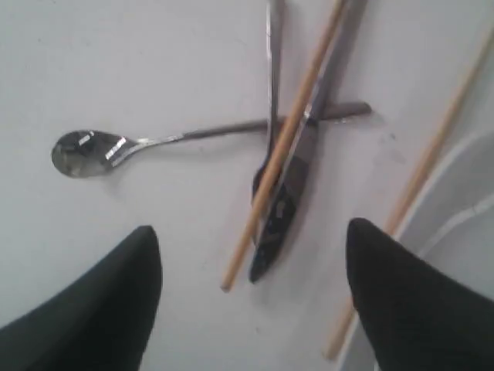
Operator: Does the spoon located at 89,151 lie on the left-hand or right-hand side of the gripper?
Robot: Left.
Operator: aim check on the knife located at 279,211, tolerance 1.1 in
Answer yes or no.
Robot: No.
Operator: how far ahead along the gripper direction is the wooden chopstick located at 282,148
Report lengths in inches.
Robot: 5.4 in.
Operator: Follow the gripper's pointing line: does it get within 2 in of the wooden chopstick located at 282,148? Answer yes or no.
Robot: Yes.
Operator: Tool tip moves 3 in along its heading. Still short of the spoon located at 89,151 afterwards? Answer yes or no.
Robot: Yes.
